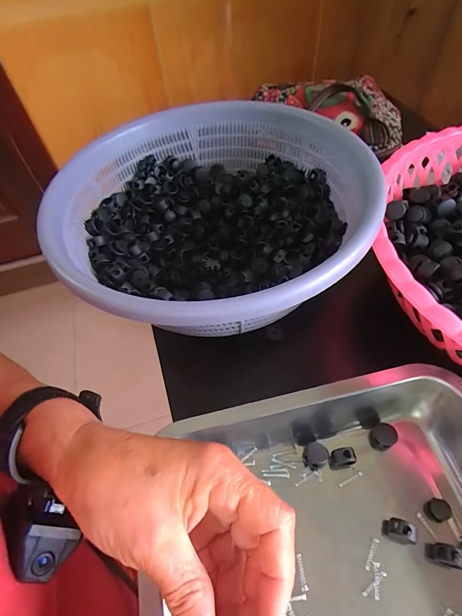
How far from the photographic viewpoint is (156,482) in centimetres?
15.9

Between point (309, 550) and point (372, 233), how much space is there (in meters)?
0.221

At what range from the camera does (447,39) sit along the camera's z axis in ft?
2.090

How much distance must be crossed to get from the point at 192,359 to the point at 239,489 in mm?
198

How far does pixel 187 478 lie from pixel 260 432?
4.31 inches

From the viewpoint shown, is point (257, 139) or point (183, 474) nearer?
point (183, 474)

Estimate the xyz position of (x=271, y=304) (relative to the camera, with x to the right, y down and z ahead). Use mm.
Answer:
(26, -2, 219)

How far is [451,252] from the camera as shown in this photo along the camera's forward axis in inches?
10.46

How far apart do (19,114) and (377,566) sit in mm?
1161

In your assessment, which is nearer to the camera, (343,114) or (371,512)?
(371,512)

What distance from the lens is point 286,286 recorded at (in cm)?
22.1

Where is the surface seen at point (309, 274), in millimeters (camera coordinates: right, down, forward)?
(51, -22, 225)

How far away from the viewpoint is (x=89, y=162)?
34.9cm

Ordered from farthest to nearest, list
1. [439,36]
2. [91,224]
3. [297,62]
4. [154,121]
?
[297,62], [439,36], [154,121], [91,224]

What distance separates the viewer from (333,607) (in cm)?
21.1

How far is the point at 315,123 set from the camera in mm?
340

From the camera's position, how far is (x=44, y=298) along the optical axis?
1282 millimetres

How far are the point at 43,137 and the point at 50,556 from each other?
1.205 m

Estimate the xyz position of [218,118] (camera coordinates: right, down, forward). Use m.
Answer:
(-0.014, -0.215, 0.388)

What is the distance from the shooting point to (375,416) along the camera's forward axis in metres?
0.268

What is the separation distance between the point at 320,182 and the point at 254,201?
7.6 centimetres

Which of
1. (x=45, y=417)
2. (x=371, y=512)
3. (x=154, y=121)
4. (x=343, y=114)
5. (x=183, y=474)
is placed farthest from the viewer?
(x=343, y=114)

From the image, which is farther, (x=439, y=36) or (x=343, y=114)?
(x=439, y=36)
